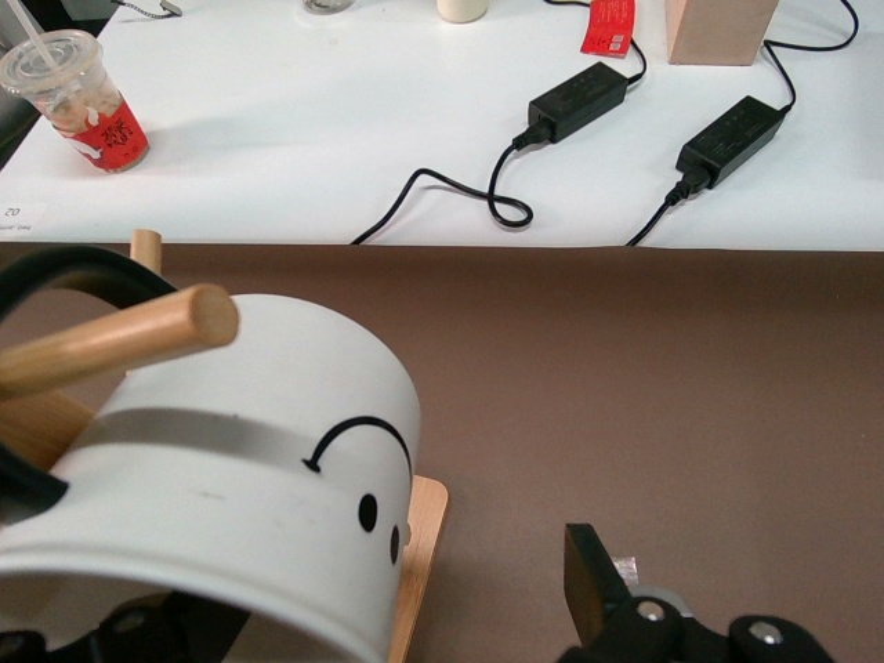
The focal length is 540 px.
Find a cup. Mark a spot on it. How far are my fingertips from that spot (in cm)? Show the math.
Where the fingertips would meet: at (412, 539), depth ≈ 16.4 cm
Cup: at (72, 89), depth ≈ 53.4 cm
Ahead = object depth − fingertip depth = 53.4 − 16.4 = 37.0 cm
Right of the fingertips ≈ -36.6 cm
Down from the fingertips ≈ -31.2 cm
Distance = √(ahead² + right² + down²) = √(37.0² + (-36.6)² + (-31.2)²) = 60.7 cm
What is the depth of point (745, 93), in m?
0.591
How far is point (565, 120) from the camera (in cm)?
55.8
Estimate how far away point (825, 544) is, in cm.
35.5
